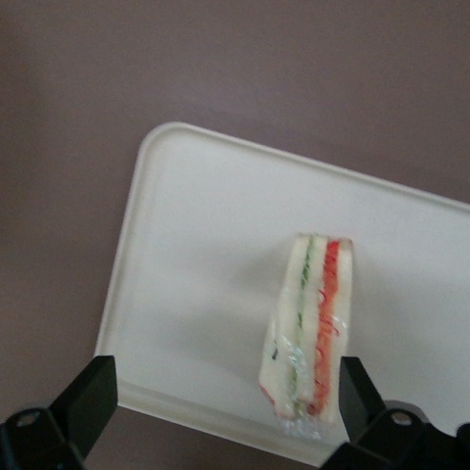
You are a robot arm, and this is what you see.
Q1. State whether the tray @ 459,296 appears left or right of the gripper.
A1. Right

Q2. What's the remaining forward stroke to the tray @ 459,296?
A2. 15.9 cm

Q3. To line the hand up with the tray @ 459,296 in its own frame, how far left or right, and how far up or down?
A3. Right by 18.5 cm, down by 2.3 cm

